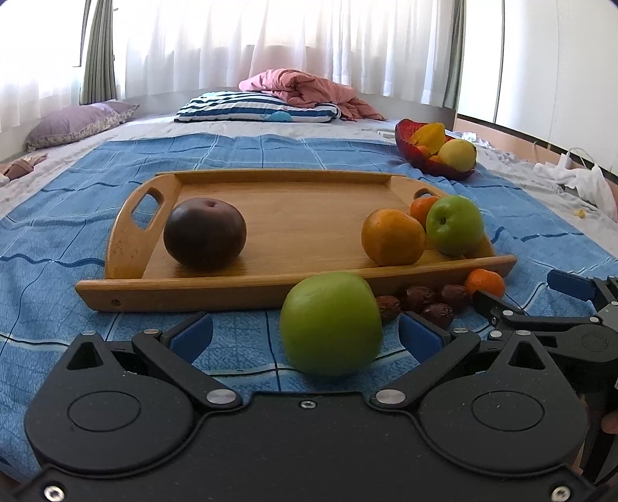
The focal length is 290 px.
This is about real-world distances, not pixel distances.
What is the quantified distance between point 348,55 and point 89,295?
1.803 m

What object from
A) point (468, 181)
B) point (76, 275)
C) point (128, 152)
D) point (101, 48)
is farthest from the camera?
point (101, 48)

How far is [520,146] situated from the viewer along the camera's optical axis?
1.093m

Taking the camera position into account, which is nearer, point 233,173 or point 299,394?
point 299,394

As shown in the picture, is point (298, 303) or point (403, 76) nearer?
point (298, 303)

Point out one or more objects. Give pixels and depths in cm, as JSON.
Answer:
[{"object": "wooden tray", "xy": [293, 192], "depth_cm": 36.7}, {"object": "pink quilt", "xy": [304, 90], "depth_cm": 110.4}, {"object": "red bowl", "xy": [432, 165], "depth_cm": 55.6}, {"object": "green apple", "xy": [455, 225], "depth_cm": 23.5}, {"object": "dark plum-coloured fruit", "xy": [204, 233], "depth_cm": 19.3}, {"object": "tangerine", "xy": [484, 282], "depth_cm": 19.7}]

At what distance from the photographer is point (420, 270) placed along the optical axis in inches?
8.01

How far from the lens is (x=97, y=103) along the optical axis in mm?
1091

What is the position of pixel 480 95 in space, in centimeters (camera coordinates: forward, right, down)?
(129.8, 101.3, -86.5)

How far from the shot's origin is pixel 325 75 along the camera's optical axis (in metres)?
1.547

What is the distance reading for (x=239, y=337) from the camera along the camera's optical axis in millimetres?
164

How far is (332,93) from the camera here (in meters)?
1.237

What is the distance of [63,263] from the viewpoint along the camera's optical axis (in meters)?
0.202

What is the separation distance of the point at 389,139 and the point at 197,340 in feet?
3.219

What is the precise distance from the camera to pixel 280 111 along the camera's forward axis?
108.8cm

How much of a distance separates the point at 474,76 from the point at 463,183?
4.399ft

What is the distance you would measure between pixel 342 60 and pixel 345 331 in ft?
5.840

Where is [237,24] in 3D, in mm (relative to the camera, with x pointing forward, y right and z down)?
(1278, -403, -1268)
